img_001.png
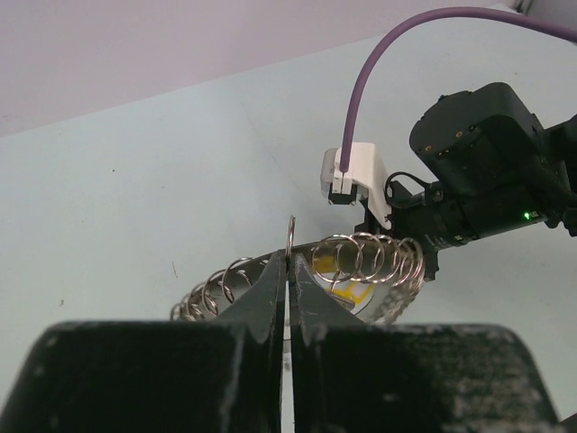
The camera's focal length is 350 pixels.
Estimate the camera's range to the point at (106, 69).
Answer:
590 mm.
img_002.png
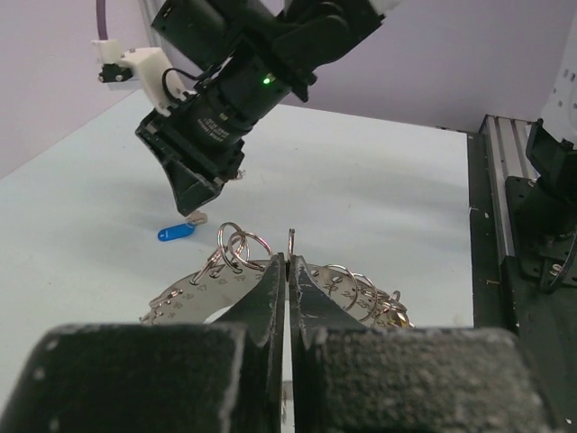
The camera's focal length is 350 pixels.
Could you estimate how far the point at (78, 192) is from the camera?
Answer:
522 mm.
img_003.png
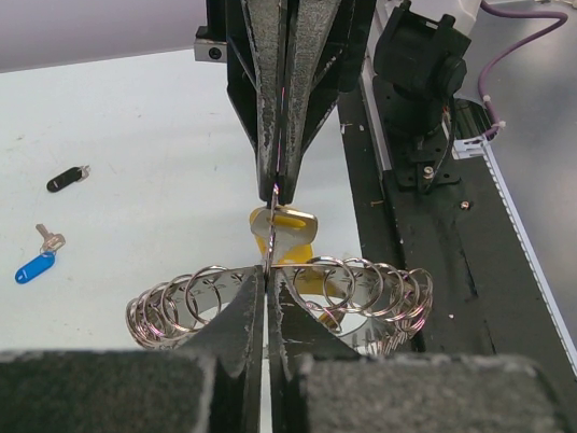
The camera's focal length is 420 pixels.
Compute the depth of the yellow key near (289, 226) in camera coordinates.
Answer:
157 mm.
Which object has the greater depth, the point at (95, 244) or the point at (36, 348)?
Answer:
The point at (95, 244).
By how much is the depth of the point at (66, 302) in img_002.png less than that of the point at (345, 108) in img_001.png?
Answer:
232 mm.
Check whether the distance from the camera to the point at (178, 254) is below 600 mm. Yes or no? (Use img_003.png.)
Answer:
Yes.
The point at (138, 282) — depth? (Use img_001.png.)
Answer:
436 mm.
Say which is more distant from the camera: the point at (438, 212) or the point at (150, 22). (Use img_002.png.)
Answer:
The point at (150, 22).
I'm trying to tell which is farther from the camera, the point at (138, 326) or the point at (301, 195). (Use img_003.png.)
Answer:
The point at (301, 195).
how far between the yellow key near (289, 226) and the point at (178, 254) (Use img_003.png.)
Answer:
331 mm.
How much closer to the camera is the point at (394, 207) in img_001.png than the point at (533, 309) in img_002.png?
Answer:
56 mm.
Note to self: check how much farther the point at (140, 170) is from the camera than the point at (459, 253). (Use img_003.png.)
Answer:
109 mm.
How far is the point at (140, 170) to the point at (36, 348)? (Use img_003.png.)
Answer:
242 mm.
